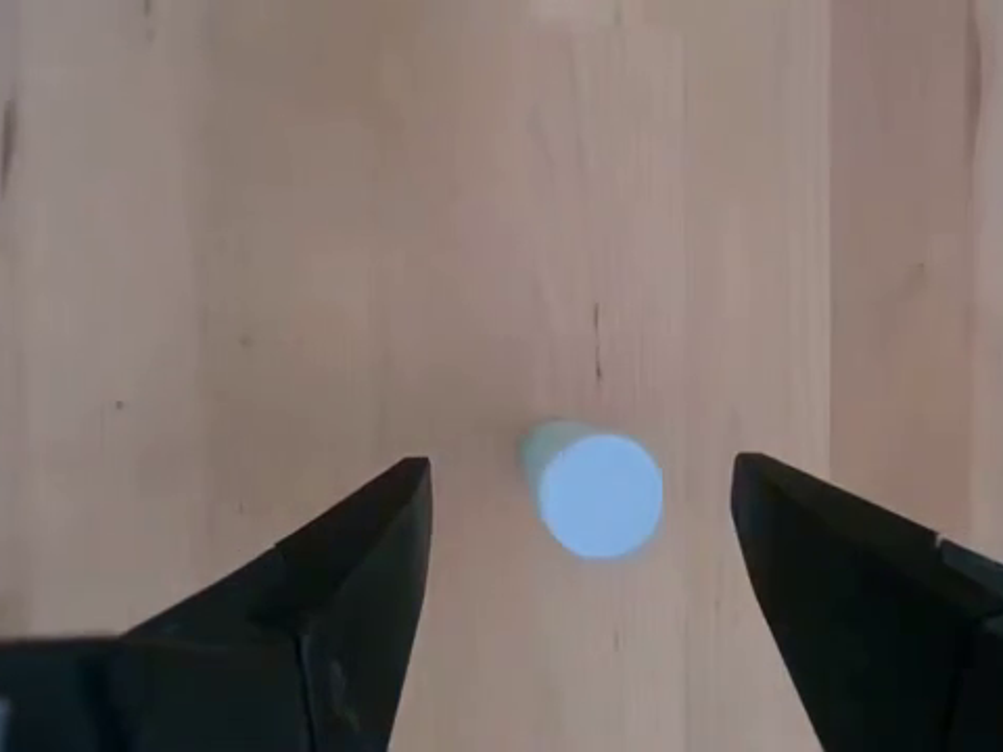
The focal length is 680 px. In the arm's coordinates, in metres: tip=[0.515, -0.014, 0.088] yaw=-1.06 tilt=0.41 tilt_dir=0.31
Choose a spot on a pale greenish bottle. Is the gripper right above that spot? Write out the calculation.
Pale greenish bottle: at (590, 487)
Going straight down, the gripper lands at: (567, 469)
Error right in the picture ≈ 0.005 m
Error up in the picture ≈ -0.004 m
Picture right, in the arm's axes = (cos(yaw), sin(yaw)) = (cos(-1.06), sin(-1.06)) = (0.489, -0.872)
Picture up, in the arm's axes = (-sin(yaw), cos(yaw)) = (0.872, 0.489)
Move = error right × picture right + error up × picture up = 0.005 × (0.489, -0.872) + (-0.004) × (0.872, 0.489) = (-0.001, -0.006) m
New position = tip + move = (0.515, -0.014) + (-0.001, -0.006) = (0.514, -0.020) m
Distance to move = √((-0.001)² + (-0.006)²) = 0.006 m
Lined up (within 0.02 m)? 0.006 < 0.02, so yes
